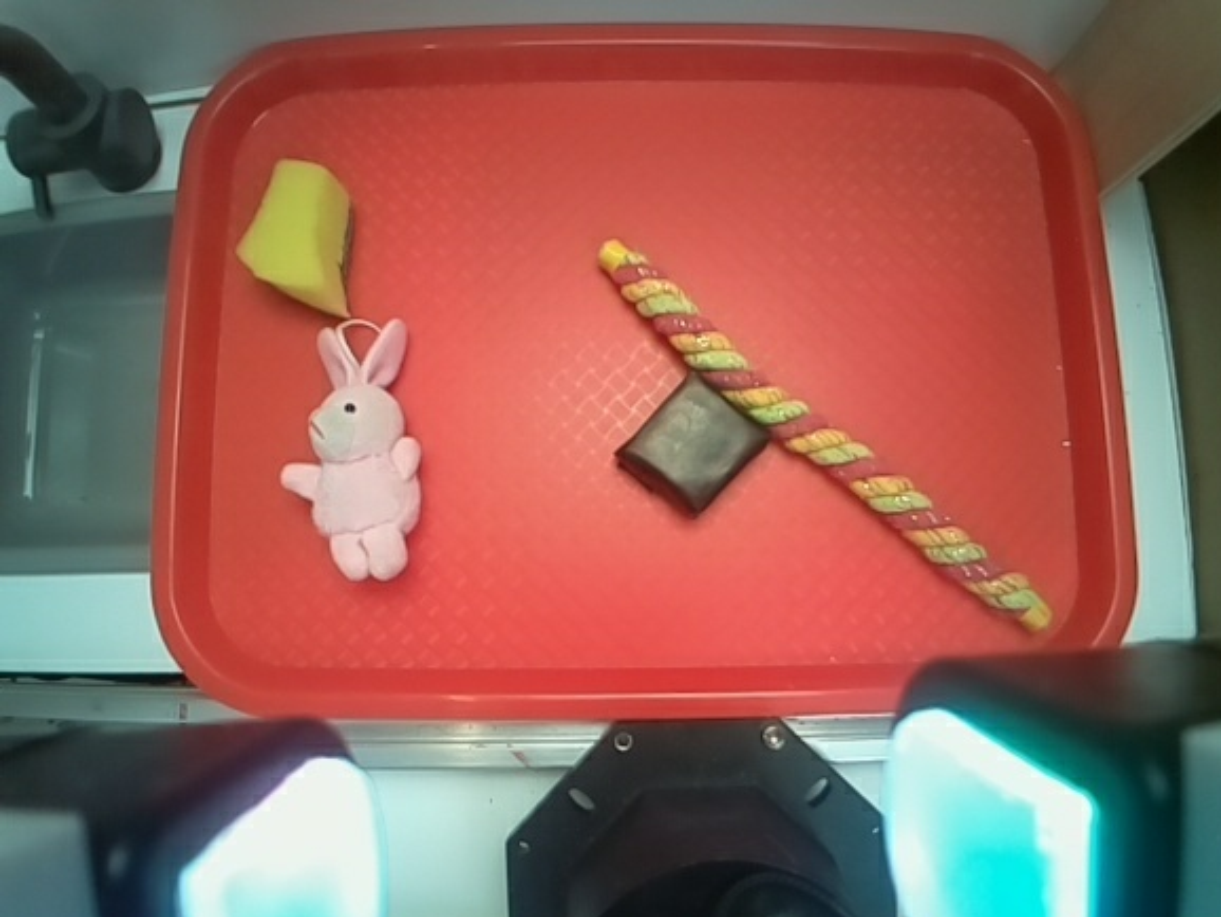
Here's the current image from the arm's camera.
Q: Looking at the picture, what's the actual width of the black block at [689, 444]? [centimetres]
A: about 4.7 cm
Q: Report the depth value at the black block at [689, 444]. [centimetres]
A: about 28.6 cm
